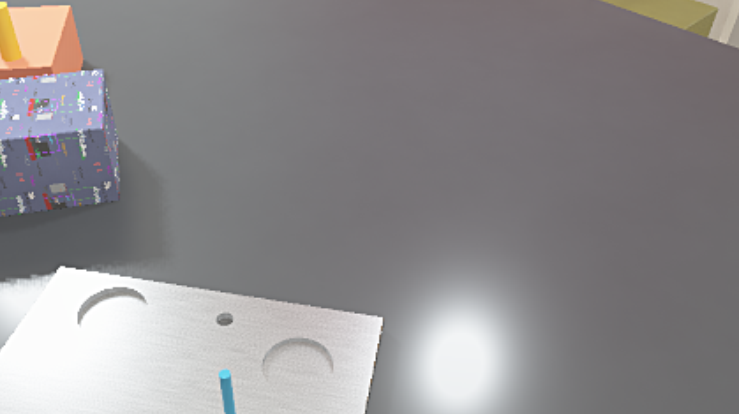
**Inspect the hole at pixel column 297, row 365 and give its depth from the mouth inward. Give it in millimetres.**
4

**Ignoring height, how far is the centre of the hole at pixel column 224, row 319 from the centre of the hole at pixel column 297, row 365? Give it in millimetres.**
58

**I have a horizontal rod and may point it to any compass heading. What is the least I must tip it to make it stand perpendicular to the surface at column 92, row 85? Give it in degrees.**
88

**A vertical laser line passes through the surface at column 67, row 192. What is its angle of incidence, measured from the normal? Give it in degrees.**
90

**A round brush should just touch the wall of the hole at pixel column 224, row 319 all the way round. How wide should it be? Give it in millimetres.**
11

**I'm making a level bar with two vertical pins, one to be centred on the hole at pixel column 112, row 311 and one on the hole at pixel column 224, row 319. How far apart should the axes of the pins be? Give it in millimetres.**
71

